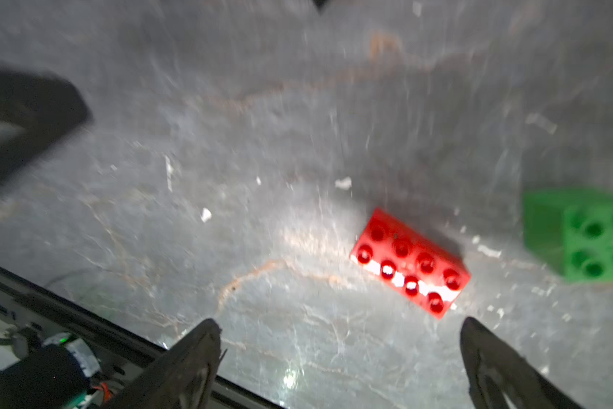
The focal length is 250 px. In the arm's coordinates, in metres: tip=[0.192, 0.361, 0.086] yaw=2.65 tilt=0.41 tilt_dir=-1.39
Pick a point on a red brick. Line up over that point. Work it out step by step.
Red brick: at (411, 262)
Going straight down, the gripper lands at: (366, 266)
Offset right in the image ~ 0.025 m
Offset up in the image ~ 0.004 m
Image right, in the arm's axes = (cos(yaw), sin(yaw)) = (cos(2.65), sin(2.65)) = (-0.882, 0.472)
Image up, in the arm's axes = (-sin(yaw), cos(yaw)) = (-0.472, -0.882)
Move = offset right * image right + offset up * image up = 0.025 * (-0.882, 0.472) + 0.004 * (-0.472, -0.882) = (-0.024, 0.008) m
Target = tip + move = (0.192, 0.361) + (-0.024, 0.008) = (0.168, 0.369) m
Length of the move = sqrt((-0.024)**2 + 0.008**2) = 0.025 m
Lined up to begin with (within 0.02 m)? 0.025 >= 0.02, so no
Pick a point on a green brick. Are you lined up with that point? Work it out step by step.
Green brick: at (601, 233)
Going straight down, the gripper lands at: (366, 266)
Offset right in the image ~ 0.103 m
Offset up in the image ~ 0.032 m
Image right, in the arm's axes = (cos(yaw), sin(yaw)) = (cos(2.65), sin(2.65)) = (-0.882, 0.472)
Image up, in the arm's axes = (-sin(yaw), cos(yaw)) = (-0.472, -0.882)
Move = offset right * image right + offset up * image up = 0.103 * (-0.882, 0.472) + 0.032 * (-0.472, -0.882) = (-0.106, 0.020) m
Target = tip + move = (0.192, 0.361) + (-0.106, 0.020) = (0.086, 0.381) m
Length of the move = sqrt((-0.106)**2 + 0.020**2) = 0.108 m
Lined up (within 0.02 m)? 0.108 >= 0.02, so no
